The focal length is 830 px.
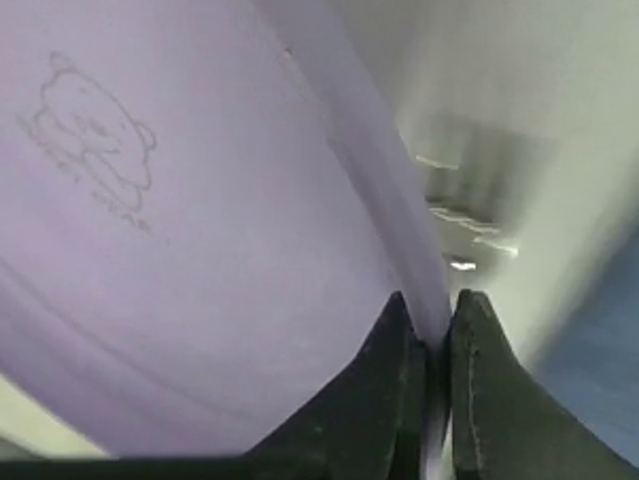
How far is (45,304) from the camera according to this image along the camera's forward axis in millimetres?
217

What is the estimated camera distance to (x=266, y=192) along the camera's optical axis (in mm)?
160

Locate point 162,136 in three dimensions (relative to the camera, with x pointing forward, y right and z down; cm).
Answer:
(16.6, -3.0, -2.0)

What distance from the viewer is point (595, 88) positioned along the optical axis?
0.178m

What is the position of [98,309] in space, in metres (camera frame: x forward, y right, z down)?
(0.210, -0.053, 0.016)

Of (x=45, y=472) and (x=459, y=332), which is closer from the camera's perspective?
(x=45, y=472)

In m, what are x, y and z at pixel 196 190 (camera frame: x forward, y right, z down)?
(0.170, -0.024, -0.010)

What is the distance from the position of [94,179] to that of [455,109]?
0.273 feet

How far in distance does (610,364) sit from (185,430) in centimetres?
11.4

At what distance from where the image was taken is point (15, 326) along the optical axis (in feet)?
0.724

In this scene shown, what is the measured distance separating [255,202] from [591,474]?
0.440 ft

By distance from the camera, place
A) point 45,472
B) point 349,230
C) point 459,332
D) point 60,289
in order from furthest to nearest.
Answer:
point 60,289 > point 349,230 > point 459,332 > point 45,472

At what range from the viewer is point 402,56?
0.636 feet

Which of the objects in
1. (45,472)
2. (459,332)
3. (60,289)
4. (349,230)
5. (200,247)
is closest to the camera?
(45,472)

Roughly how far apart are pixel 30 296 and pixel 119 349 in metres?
0.026

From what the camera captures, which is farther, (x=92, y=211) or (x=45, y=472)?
(x=92, y=211)

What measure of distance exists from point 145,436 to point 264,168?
9.2cm

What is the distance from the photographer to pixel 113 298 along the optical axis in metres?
0.206

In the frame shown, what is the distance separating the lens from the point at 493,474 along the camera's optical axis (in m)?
0.071

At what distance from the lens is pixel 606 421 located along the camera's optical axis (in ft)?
0.775

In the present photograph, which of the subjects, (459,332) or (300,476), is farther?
(459,332)

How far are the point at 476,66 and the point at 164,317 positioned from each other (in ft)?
0.305

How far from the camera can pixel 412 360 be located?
108 millimetres
